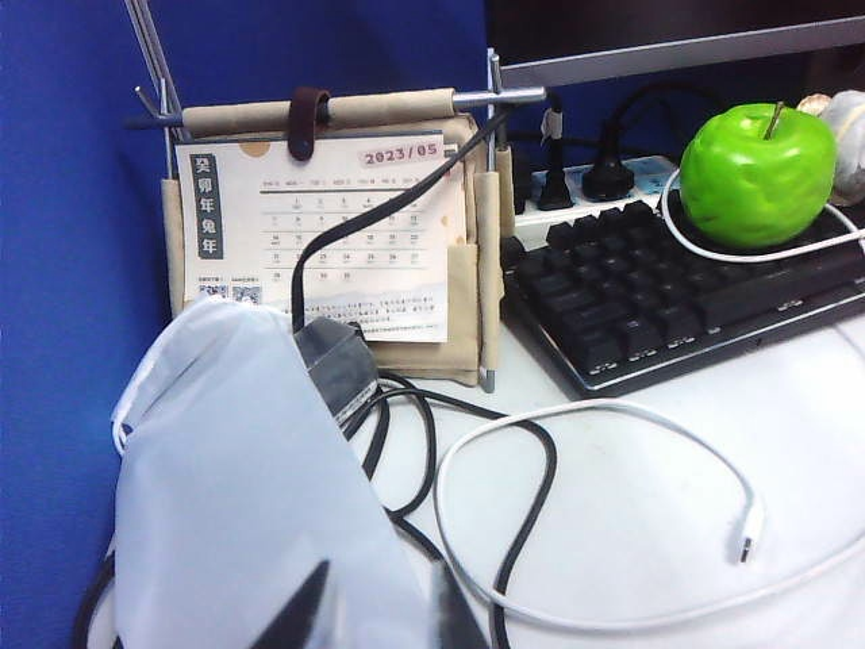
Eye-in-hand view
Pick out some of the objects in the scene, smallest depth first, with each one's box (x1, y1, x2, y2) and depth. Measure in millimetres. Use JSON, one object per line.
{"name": "white drawstring bag", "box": [115, 297, 428, 649], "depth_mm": 240}
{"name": "white charging cable", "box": [434, 399, 865, 634], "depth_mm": 260}
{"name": "green apple", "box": [681, 104, 835, 249], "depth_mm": 329}
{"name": "black keyboard", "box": [501, 201, 865, 396], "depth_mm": 347}
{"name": "desk calendar", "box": [177, 131, 466, 342], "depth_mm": 353}
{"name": "computer monitor", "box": [487, 0, 865, 87], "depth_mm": 366}
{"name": "black plug", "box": [583, 120, 634, 200], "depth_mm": 462}
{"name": "black plug", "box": [538, 92, 573, 211], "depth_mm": 466}
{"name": "black plug", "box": [511, 147, 533, 215], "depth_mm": 474}
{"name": "white power strip", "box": [515, 155, 676, 250], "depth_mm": 501}

